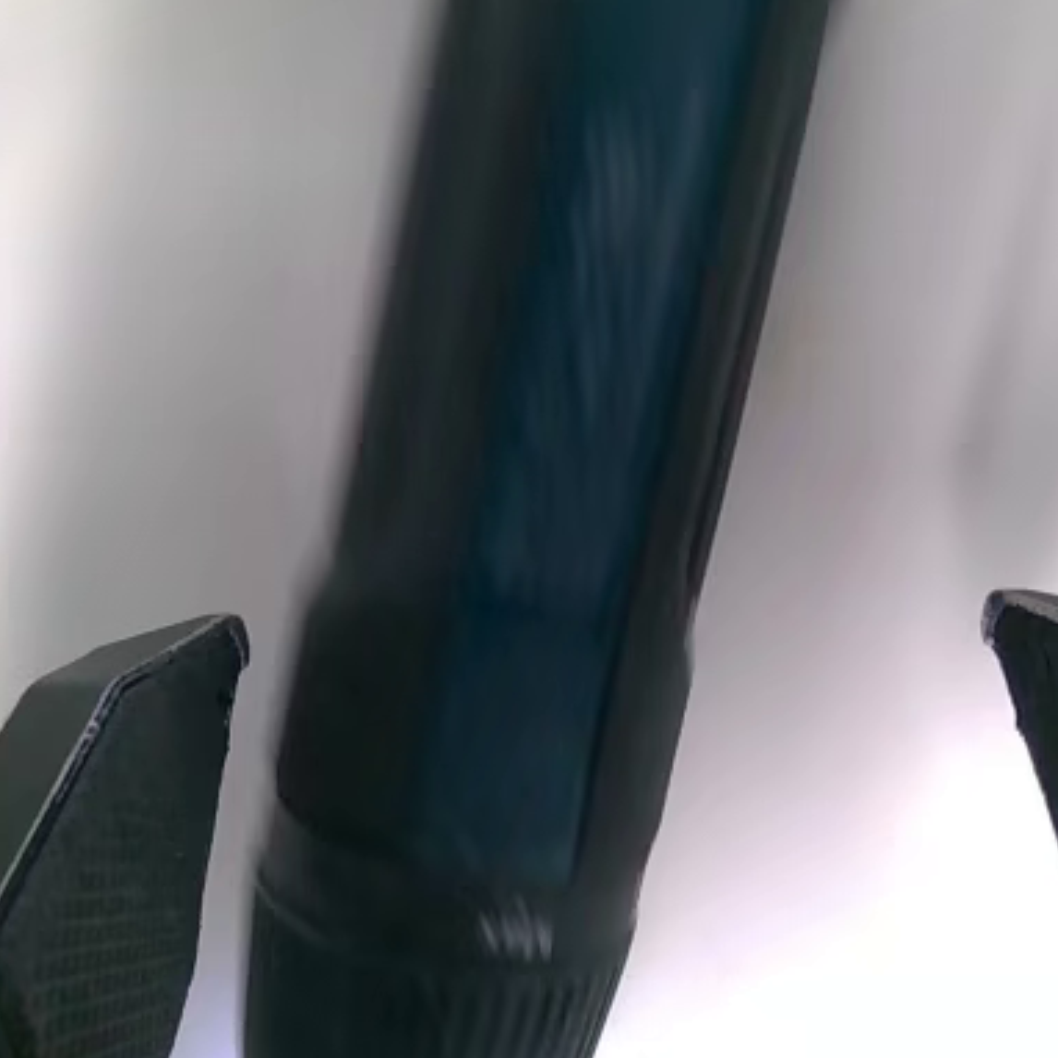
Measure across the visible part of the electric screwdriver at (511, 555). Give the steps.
Actual size ≈ 3.2 cm
Edges: (341, 517), (697, 598)
Size in pixels = √((697 − 341)² + (598 − 517)²) = 365 px
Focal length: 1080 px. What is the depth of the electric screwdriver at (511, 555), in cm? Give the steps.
Depth = focal length × actual size ÷ size in pixels = 1080 × 3.2 ÷ 365 = 9.5 cm
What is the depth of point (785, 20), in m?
0.090
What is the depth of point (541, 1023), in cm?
9.2
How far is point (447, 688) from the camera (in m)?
0.088
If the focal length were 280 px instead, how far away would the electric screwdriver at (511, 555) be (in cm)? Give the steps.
Depth = focal length × actual size ÷ size in pixels = 280 × 3.2 ÷ 365 = 2.5 cm
